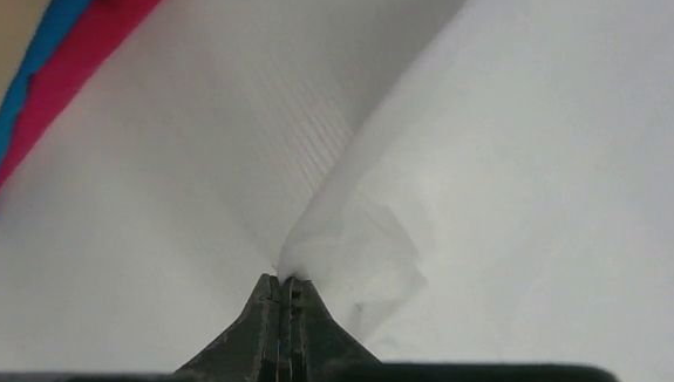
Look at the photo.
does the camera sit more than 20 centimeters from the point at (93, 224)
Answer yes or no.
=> yes
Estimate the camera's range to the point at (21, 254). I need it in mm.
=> 274 millimeters
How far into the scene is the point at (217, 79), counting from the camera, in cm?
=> 21.3 centimeters
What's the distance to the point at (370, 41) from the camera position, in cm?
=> 19.7 centimeters
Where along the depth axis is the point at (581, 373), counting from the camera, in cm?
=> 3.4 centimeters
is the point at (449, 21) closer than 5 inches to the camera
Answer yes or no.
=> no
